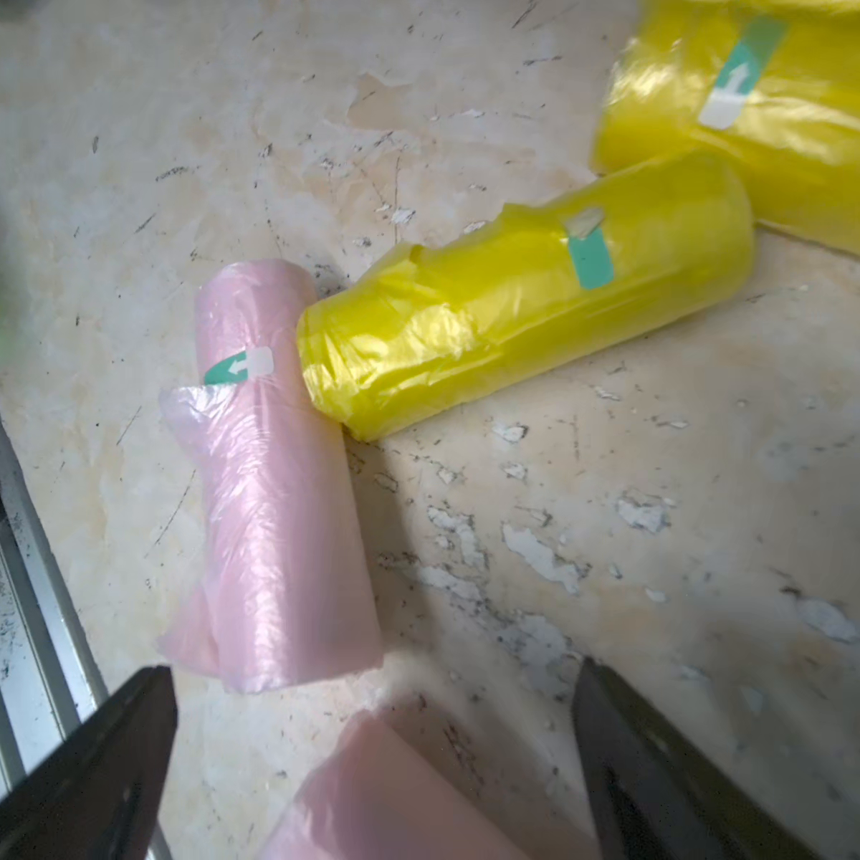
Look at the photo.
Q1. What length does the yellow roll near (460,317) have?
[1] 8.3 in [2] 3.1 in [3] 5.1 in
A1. [3] 5.1 in

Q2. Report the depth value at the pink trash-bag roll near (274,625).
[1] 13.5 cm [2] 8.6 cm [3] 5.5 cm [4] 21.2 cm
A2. [1] 13.5 cm

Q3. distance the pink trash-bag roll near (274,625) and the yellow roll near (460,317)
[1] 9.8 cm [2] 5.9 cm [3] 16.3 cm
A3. [1] 9.8 cm

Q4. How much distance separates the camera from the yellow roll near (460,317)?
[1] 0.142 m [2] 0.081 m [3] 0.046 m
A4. [1] 0.142 m

